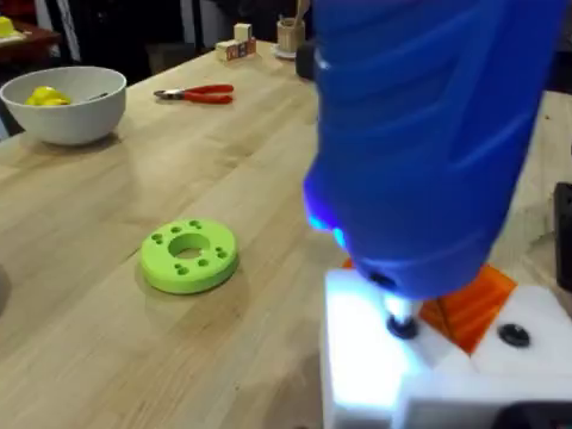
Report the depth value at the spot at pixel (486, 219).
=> 11.3 centimeters.
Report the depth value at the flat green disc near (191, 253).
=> 42.6 centimeters.
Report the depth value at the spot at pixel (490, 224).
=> 11.5 centimeters.
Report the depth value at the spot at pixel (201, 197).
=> 51.0 centimeters.
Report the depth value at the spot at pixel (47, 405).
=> 30.2 centimeters.
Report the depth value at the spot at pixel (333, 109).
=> 11.0 centimeters.
